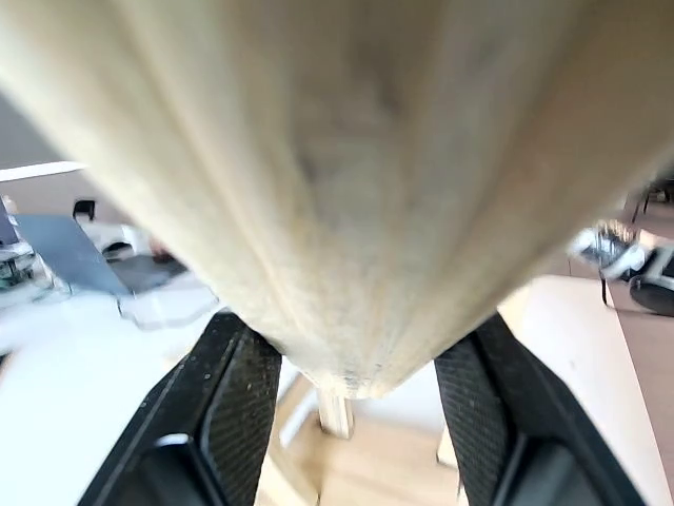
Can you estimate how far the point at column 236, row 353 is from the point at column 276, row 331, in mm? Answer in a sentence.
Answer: The distance separating the point at column 276, row 331 and the point at column 236, row 353 is roughly 10 millimetres.
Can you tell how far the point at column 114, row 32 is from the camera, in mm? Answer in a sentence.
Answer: In this image, the depth of the point at column 114, row 32 is roughly 31 millimetres.
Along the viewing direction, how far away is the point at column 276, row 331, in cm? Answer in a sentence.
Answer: Measured from the camera, the point at column 276, row 331 is 7.0 centimetres away.
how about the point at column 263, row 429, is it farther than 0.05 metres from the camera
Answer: yes
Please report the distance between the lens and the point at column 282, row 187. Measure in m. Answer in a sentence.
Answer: The camera sees the point at column 282, row 187 at a depth of 0.041 metres.
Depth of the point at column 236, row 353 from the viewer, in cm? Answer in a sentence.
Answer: The z-distance from the camera to the point at column 236, row 353 is 6.4 centimetres.
